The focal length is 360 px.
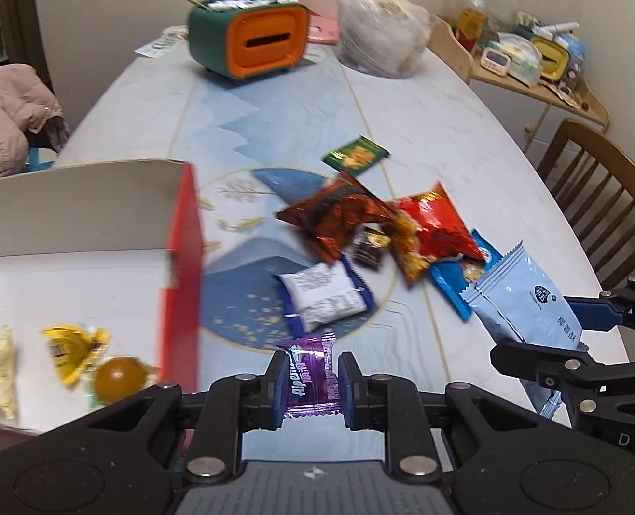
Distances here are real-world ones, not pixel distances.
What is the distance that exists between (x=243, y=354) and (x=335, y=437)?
0.100 meters

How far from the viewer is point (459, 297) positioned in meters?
0.337

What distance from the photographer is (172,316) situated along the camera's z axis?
0.655 ft

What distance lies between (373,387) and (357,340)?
211 mm

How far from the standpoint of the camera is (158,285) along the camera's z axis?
1.026ft

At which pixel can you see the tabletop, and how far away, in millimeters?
(437, 111), 615 millimeters

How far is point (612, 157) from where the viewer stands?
0.712m

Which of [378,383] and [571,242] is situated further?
[571,242]

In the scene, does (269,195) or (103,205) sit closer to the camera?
(103,205)

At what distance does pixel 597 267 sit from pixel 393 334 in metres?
0.915

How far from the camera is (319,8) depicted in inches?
34.69

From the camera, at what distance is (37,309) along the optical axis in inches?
10.75

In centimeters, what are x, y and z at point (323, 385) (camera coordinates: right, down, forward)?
(0.3, 5.2, 14.2)

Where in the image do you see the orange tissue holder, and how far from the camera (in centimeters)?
(263,42), 54.3 centimeters

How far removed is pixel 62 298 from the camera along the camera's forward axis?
28.6cm

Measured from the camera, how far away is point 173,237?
0.220 meters

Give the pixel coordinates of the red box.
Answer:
[186, 261]

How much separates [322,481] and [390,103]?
2.118 feet

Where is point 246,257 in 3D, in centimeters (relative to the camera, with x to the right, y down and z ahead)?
(-6.9, 0.0, 34.9)

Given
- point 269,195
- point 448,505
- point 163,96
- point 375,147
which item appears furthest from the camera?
point 163,96
